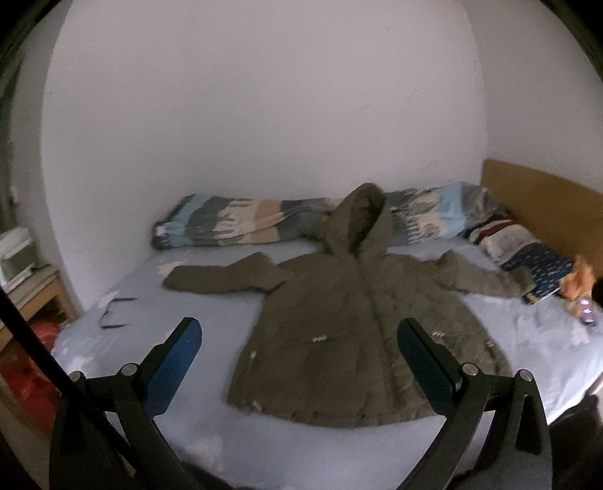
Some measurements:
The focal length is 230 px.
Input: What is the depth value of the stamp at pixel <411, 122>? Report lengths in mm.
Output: Stamp not found
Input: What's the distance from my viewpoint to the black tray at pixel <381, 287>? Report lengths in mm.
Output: Black tray not visible
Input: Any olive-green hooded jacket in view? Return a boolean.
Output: True
